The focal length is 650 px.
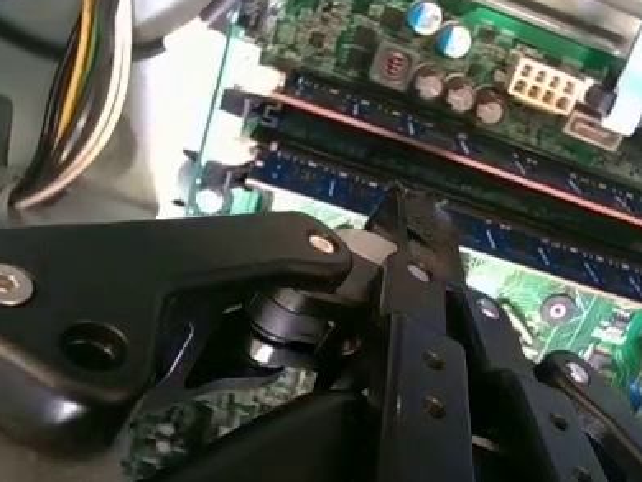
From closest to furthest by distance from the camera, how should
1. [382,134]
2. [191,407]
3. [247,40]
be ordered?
[382,134] < [247,40] < [191,407]

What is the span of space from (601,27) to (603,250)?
0.07m

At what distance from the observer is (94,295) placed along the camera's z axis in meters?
0.08

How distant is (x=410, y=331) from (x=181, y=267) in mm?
34

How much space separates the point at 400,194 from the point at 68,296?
89mm

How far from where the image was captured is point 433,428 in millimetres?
76

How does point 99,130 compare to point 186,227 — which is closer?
point 186,227

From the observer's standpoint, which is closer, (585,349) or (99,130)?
(99,130)

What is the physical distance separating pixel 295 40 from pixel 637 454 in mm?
135

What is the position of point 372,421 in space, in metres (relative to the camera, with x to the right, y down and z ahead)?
(0.006, 0.022, 0.078)

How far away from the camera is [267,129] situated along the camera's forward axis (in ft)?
0.59

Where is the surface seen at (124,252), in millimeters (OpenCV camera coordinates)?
(-25, 2, 86)

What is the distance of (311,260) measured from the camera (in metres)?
0.11

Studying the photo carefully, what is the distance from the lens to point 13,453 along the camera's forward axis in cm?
6.7

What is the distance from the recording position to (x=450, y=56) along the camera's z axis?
175mm

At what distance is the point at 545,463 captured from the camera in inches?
3.08

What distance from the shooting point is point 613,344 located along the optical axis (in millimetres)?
215

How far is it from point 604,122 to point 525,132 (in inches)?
0.97

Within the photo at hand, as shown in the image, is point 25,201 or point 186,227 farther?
point 25,201

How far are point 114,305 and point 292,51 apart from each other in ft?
0.40

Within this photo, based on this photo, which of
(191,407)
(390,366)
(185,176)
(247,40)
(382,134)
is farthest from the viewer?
(191,407)

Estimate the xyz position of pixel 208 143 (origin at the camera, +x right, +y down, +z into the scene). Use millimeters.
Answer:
(-32, -28, 192)

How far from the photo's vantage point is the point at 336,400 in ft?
0.28
